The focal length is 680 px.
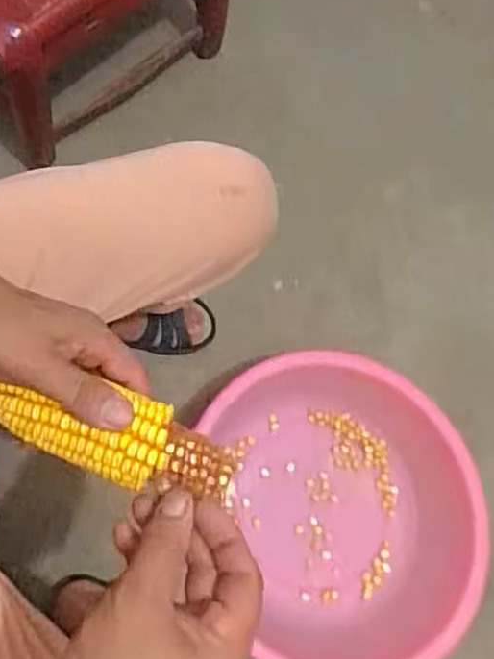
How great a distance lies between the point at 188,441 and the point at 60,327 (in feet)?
0.310

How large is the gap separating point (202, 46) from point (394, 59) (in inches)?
13.84

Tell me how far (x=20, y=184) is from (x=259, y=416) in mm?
491

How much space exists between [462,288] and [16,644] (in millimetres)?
780

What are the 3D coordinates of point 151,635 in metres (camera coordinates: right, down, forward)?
(-0.047, 0.134, 0.347)

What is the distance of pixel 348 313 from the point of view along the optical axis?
0.989 m

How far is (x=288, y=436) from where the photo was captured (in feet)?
3.099

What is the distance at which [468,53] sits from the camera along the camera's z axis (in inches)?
45.86

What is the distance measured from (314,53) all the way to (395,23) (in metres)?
0.151

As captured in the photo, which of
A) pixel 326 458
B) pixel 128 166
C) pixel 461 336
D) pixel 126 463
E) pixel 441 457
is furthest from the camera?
pixel 461 336

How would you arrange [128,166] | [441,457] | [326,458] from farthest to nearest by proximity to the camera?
[326,458] > [441,457] > [128,166]

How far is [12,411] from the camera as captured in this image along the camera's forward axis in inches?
15.24

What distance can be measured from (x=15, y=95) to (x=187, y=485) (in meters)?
0.650

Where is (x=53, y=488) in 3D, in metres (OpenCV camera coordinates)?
(-0.249, 0.192, 0.900)

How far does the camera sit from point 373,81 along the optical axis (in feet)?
3.795

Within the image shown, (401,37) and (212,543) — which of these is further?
(401,37)

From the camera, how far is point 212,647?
1.152 ft

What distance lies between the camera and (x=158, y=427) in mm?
386

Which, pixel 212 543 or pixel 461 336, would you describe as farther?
pixel 461 336

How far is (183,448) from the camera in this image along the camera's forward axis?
39.2 centimetres

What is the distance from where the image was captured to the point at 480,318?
1.052 metres

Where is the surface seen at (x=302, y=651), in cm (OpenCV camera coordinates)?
(5.0, 33.0, 84.5)
